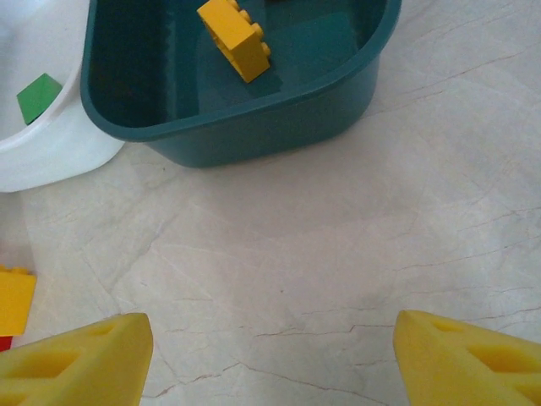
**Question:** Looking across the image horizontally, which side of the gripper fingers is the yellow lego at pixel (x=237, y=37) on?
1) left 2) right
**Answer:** 1

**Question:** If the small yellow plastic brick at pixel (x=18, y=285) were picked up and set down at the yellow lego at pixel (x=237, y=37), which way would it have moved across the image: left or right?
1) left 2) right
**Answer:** 2

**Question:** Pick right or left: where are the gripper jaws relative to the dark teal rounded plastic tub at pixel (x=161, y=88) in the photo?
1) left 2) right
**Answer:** 2

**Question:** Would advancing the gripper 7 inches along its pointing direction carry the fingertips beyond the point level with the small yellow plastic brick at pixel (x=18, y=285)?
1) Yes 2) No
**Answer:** 1

